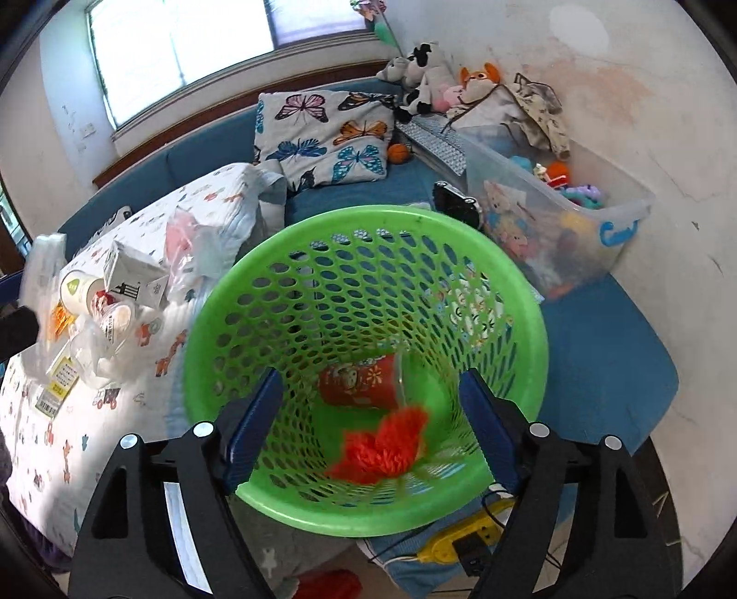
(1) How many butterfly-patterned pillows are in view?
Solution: One
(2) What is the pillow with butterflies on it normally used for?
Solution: Resting or cushioning
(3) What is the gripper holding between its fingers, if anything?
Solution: Nothing
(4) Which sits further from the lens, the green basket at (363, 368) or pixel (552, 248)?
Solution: pixel (552, 248)
